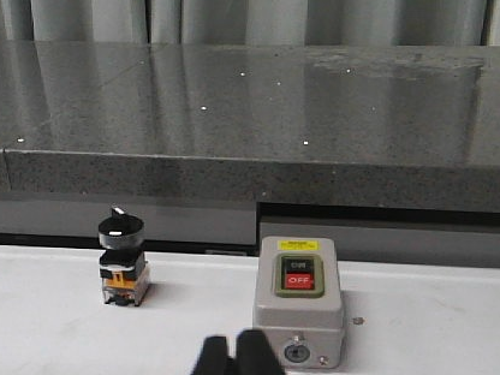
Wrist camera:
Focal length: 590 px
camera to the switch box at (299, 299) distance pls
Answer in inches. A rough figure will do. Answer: It's roughly 15in from the lens.
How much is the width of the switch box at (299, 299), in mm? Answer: It's about 58mm across.
